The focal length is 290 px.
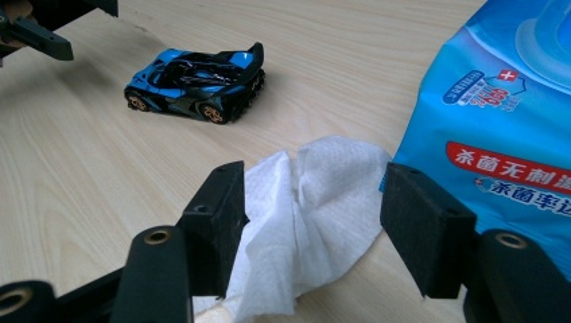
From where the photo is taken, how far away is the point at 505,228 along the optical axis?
0.120 metres

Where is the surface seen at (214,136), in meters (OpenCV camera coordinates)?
(-0.056, -0.020, 0.234)

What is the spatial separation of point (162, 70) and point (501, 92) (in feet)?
0.827

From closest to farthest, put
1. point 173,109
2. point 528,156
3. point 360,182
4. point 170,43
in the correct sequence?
point 528,156 → point 360,182 → point 173,109 → point 170,43

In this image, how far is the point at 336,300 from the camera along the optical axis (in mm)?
142

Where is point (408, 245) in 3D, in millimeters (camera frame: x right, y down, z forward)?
(35, 24, 83)

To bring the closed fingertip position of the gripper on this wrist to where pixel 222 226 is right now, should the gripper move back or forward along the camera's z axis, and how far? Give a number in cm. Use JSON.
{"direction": "back", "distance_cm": 3.7}

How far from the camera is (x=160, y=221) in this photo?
7.65 inches

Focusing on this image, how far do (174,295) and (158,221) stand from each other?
160 millimetres

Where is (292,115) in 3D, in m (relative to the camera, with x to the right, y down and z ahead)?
(0.006, -0.036, 0.230)

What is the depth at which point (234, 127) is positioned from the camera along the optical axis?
0.773ft

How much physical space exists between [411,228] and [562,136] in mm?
73

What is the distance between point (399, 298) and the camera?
0.136 meters

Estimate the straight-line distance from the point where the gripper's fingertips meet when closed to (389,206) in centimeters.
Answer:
3.1

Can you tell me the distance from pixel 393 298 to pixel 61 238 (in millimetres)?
218

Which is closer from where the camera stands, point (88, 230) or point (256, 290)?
point (256, 290)

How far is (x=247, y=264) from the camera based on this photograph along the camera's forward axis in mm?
160

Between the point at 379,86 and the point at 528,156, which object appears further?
the point at 379,86

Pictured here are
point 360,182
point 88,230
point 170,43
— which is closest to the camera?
point 360,182

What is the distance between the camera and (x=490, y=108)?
0.117 metres

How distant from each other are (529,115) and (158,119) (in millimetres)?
261

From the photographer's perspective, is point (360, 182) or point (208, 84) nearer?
point (360, 182)

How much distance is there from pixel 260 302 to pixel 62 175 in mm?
221

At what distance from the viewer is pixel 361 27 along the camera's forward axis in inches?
11.21

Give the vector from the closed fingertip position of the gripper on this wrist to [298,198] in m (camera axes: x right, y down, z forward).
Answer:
(-0.001, 0.016, 0.064)

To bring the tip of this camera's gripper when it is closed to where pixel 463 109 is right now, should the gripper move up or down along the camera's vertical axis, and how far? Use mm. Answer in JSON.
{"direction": "up", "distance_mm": 28}

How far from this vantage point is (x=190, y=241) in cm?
7.0
